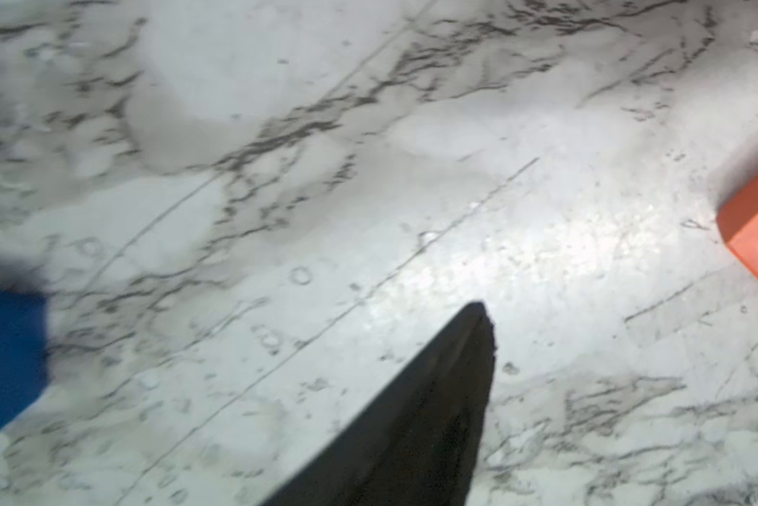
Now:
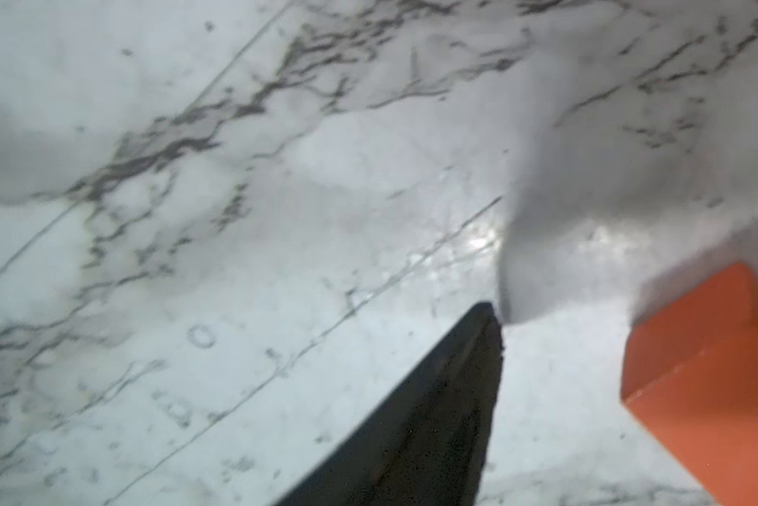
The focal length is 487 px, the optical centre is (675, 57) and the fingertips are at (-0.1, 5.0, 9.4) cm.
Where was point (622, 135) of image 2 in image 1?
[620, 113]
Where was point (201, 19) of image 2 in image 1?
[341, 39]
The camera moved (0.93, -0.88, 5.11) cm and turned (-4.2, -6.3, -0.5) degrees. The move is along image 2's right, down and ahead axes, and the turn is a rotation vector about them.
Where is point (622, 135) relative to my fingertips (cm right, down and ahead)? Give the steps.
Match in image 1: (620, 113)
Lens distortion: small
Corrected for the turn = (620, 113) rotated by (4.2, 6.3, 0.5) degrees = (674, 77)
Shift in y = 77 − 135 = -58 px
Pixels from centre = 77 − 57 = 20 px
Depth = (focal length × move down − pixels from centre × move ahead) / shift = (487 × (-0.88) − 20 × 5.11) / (-58) = (-428.56 − 102.2) / (-58) = -530.76 / (-58) = 9.2 cm
Right of the camera = (x − centre x) × depth / focal length = (622 − 675) × 9.2 / 487 = -1.0 cm
Down from the camera = (y − centre y) × depth / focal length = (135 − 57) × 9.2 / 487 = 1.5 cm
From the fingertips = (right, down, depth) − fingertips = (-1.0, 1.5, 9.2) − (-0.1, 5.0, 9.4) = (-0.9, -3.5, -0.2) cm
Between the fingers? no
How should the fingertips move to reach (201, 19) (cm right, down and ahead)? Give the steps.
Match in image 1: (341, 39)
Lens distortion: small
Corrected for the turn = (341, 39) rotated by (4.2, 6.3, 0.5) degrees = (413, 3)
Shift in x = 413 − 201 = 212 px
Pixels from centre = 413 − 675 = -262 px
Depth = (focal length × move right − pixels from centre × move ahead) / shift = (487 × 0.93 − (-262) × 5.11) / 212 = (452.91 − (-1338.82)) / 212 = 1791.73 / 212 = 8.5 cm
Right of the camera = (x − centre x) × depth / focal length = (201 − 675) × 8.5 / 487 = -8.3 cm
Down from the camera = (y − centre y) × depth / focal length = (19 − 57) × 8.5 / 487 = -0.7 cm
From the fingertips = (right, down, depth) − fingertips = (-8.3, -0.7, 8.5) − (-0.1, 5.0, 9.4) = (-8.2, -5.7, -0.9) cm
Between the fingers? no
